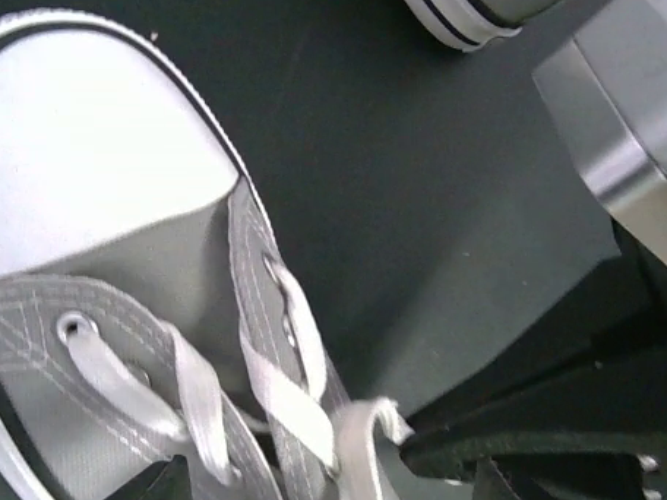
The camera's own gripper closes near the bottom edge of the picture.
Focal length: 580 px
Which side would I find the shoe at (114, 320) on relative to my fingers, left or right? My answer: left.
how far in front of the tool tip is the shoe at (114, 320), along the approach 3.8 centimeters more.
